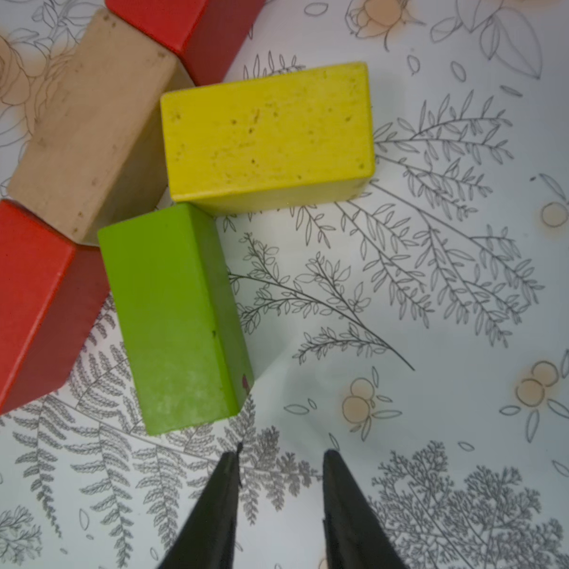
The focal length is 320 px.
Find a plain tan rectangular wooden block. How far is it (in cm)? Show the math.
Location: (89, 178)
Edges: (63, 234), (158, 44)
Span in pixels = sqrt((158 - 63)^2 + (234 - 44)^2) = 212 px
Real span: about 6.0 cm
Distance from the camera = focal length * real span / span in pixels = 320 * 6.0 / 212 = 9.1 cm
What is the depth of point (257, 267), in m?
0.122
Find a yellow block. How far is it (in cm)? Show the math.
Location: (269, 141)
Edges: (165, 155), (372, 128)
Span in pixels = sqrt((372 - 165)^2 + (155 - 128)^2) = 209 px
Real span: about 6.0 cm
Distance from the camera = focal length * real span / span in pixels = 320 * 6.0 / 209 = 9.2 cm
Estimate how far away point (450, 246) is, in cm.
11.6
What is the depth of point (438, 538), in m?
0.119
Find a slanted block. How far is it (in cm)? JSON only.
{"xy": [32, 293], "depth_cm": 10.0}
